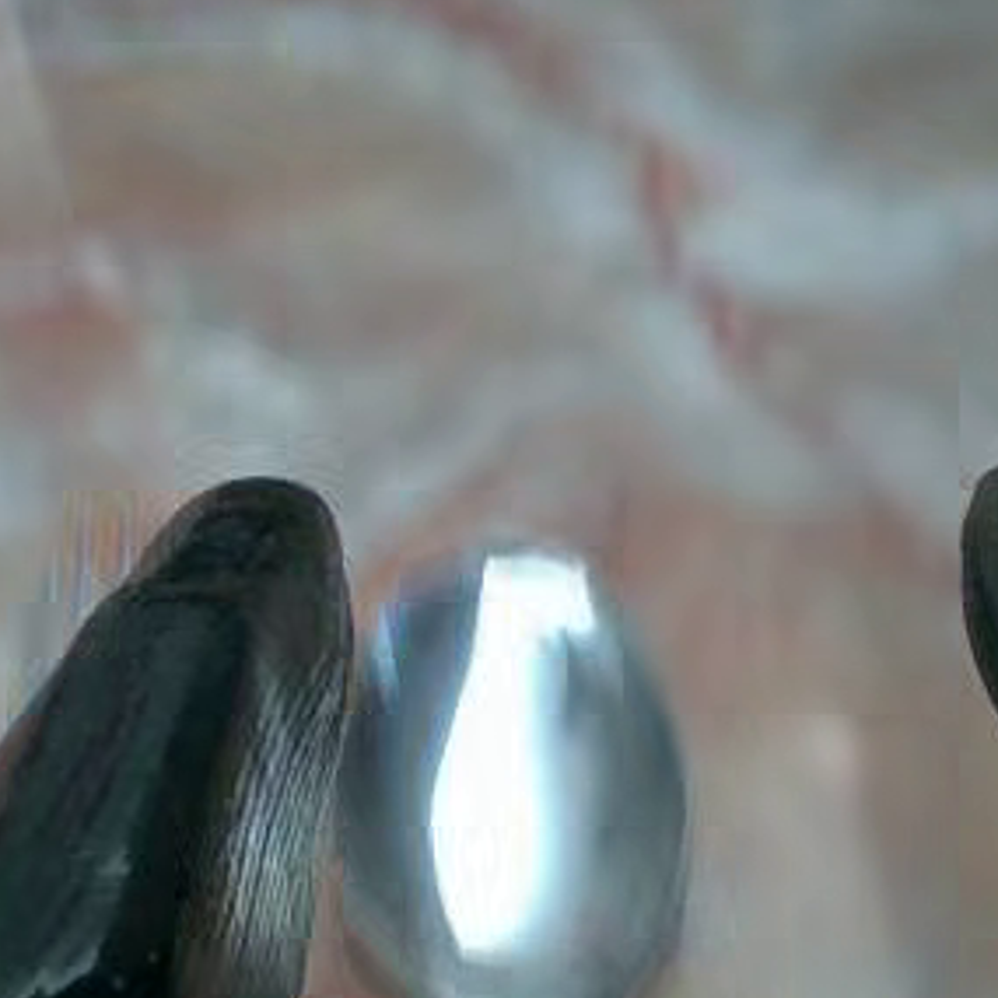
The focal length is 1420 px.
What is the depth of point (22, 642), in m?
0.196
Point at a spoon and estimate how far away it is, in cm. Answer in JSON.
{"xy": [516, 803], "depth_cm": 14.5}
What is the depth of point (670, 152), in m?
0.318
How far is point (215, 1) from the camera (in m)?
0.426
